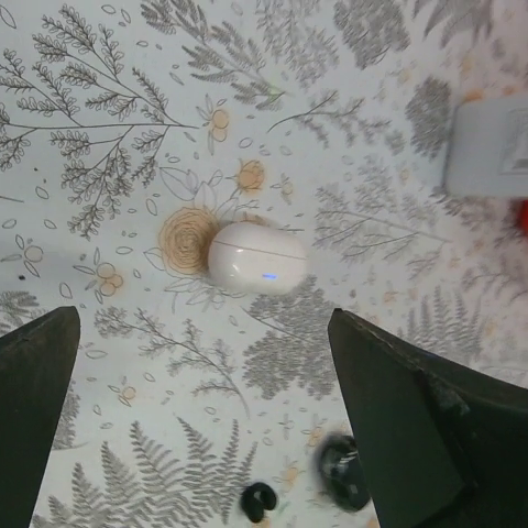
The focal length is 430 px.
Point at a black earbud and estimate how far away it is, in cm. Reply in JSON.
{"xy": [259, 497], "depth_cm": 30.4}
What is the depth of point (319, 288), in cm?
30.6
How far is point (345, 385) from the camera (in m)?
0.14
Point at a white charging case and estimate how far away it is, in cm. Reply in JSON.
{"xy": [254, 259], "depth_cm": 24.4}
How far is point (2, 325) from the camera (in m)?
0.20
